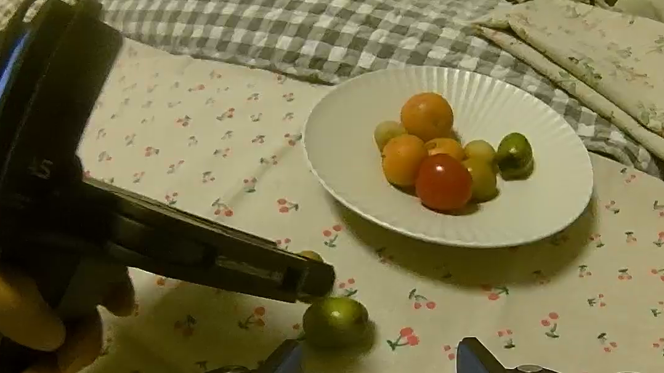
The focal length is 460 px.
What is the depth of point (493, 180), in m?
0.318
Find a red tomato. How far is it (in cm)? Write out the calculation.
Location: (443, 183)
Opposite edges: (416, 176), (471, 189)
Apparent size = sqrt((471 - 416)^2 + (189 - 176)^2) = 57 px
True size ≈ 3.7 cm
Distance = focal length * true size / apparent size = 460 * 3.7 / 57 = 29.9 cm
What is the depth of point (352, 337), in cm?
23.6
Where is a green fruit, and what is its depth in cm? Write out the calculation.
Location: (337, 319)
Opposite edges: (302, 322), (368, 322)
Apparent size = 368 - 302 = 66 px
True size ≈ 3.5 cm
Distance = focal length * true size / apparent size = 460 * 3.5 / 66 = 24.4 cm
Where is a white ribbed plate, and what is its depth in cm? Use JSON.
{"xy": [539, 205], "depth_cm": 30.1}
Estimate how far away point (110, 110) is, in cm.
40.4
